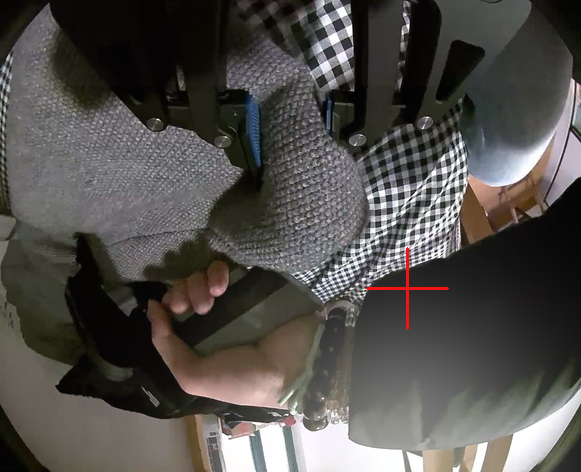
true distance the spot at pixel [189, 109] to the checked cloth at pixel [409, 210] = 255mm
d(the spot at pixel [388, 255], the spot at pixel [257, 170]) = 268mm
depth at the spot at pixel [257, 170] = 104mm
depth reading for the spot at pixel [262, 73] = 76mm
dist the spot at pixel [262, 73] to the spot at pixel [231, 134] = 31mm
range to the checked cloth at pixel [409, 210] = 245mm
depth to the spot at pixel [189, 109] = 62mm
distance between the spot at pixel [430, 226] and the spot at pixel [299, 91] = 281mm
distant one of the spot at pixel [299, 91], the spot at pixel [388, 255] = the spot at pixel [388, 255]
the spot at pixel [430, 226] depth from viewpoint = 278mm
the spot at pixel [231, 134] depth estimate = 79mm
